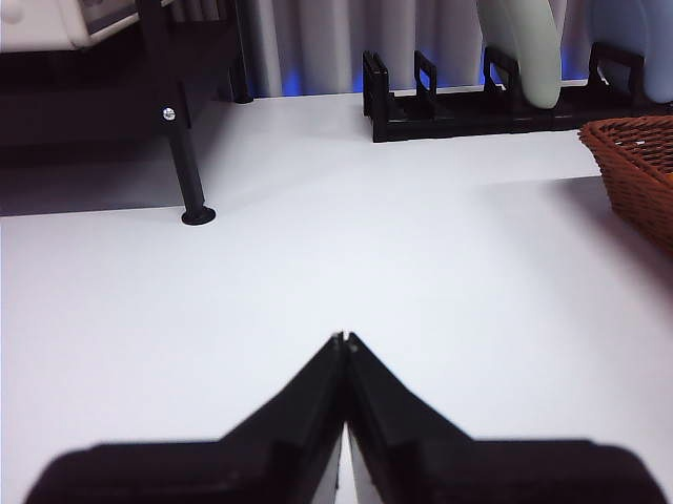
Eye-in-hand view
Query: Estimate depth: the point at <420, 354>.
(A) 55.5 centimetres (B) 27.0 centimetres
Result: B
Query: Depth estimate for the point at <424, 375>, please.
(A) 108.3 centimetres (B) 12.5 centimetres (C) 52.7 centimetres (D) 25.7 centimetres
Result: D
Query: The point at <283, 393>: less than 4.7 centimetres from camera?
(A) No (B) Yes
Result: A
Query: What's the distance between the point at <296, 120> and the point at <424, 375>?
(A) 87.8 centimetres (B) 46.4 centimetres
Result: B
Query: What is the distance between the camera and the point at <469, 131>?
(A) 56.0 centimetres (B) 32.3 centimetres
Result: A
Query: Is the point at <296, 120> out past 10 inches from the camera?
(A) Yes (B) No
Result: A
